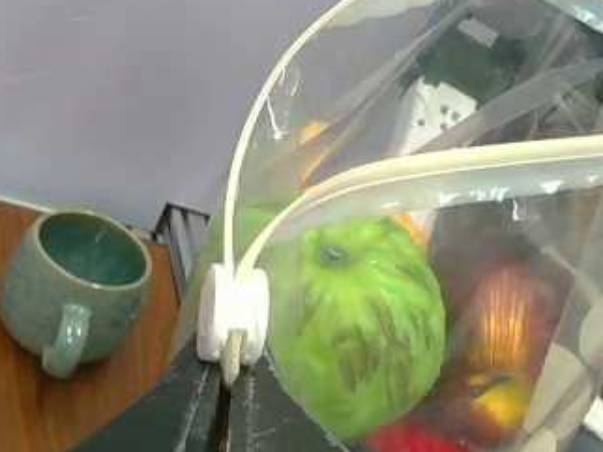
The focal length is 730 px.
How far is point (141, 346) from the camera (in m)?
0.603
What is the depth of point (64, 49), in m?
0.669
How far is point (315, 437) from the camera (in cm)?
8.8
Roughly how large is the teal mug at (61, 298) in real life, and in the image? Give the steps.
True size ~ 11.9 cm
Edge pixels: (18, 343), (129, 231)
Apparent size = sqrt((129 - 18)**2 + (343 - 231)**2) = 158 px
